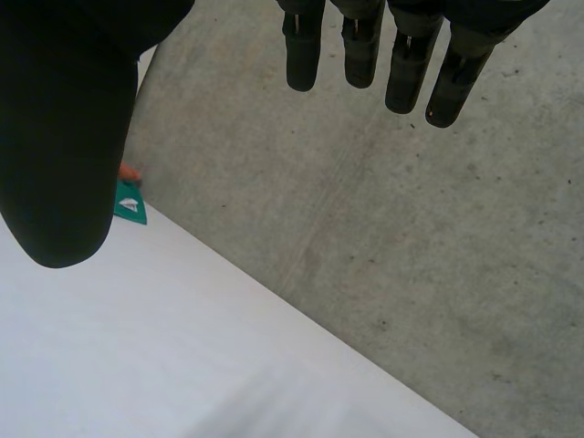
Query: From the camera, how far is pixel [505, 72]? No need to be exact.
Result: about 61 centimeters
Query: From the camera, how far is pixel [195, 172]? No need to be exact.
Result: about 85 centimeters
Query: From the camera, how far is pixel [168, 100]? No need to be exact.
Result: about 88 centimeters
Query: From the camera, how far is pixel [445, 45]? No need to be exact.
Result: about 64 centimeters
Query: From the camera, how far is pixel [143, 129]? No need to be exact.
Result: about 91 centimeters
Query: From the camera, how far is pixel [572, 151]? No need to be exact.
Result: about 57 centimeters
